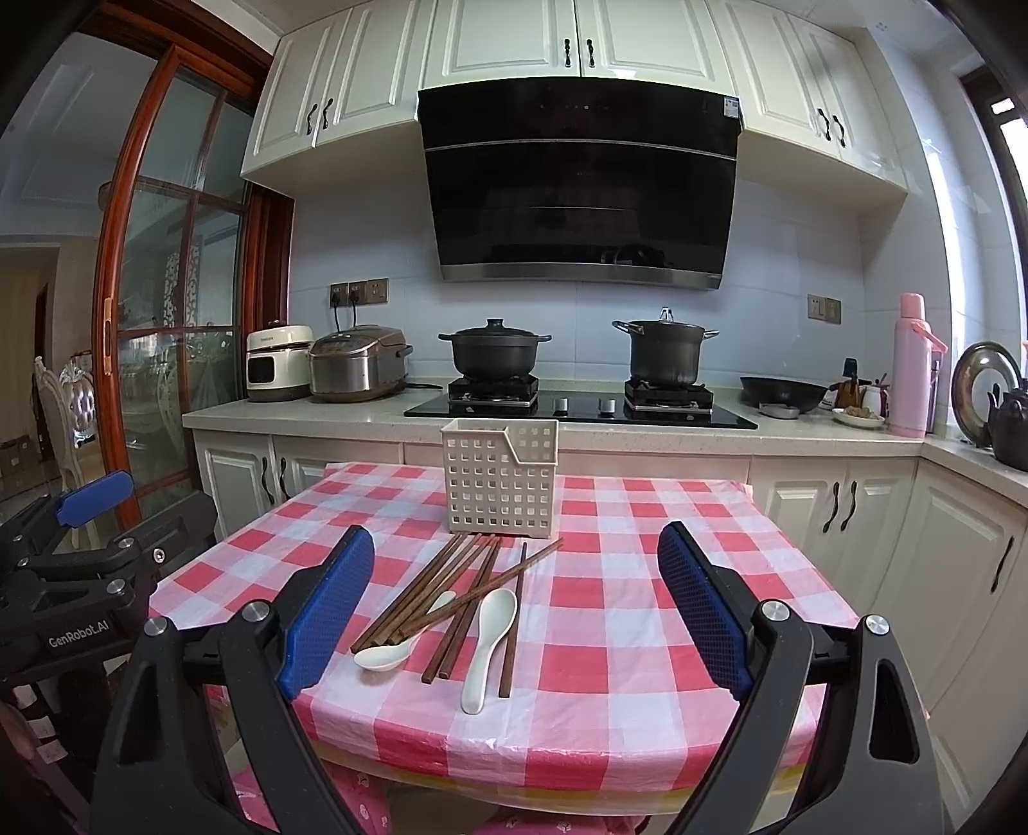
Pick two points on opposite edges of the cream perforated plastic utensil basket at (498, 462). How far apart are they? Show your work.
Actual size ≈ 14.2 cm
Opposite edges: (444, 476), (553, 479)
Size in the image = √((553 - 444)² + (479 - 476)²) = 109 px
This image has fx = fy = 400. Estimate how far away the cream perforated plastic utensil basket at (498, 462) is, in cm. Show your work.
Distance from the camera = focal length · actual size / size in the image = 400 · 14.2 / 109 = 52.1 cm
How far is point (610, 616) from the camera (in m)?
0.354
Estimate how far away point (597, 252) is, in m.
1.110
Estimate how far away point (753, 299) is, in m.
1.184
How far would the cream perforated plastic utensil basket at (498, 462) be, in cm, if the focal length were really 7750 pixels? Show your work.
Distance from the camera = focal length · actual size / size in the image = 7750 · 14.2 / 109 = 1009.6 cm
